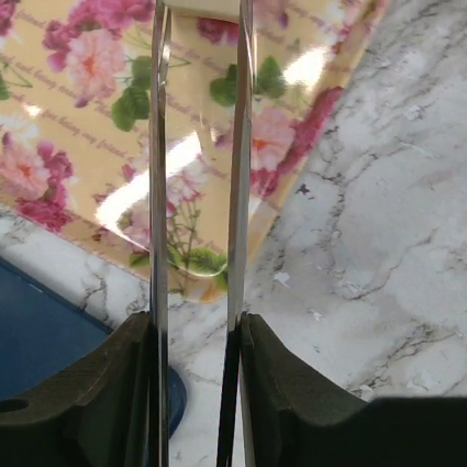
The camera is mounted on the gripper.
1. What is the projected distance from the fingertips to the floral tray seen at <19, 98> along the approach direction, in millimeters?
131 mm
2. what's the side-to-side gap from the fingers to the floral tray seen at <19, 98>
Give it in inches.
left by 3.8 in
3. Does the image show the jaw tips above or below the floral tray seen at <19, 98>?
below
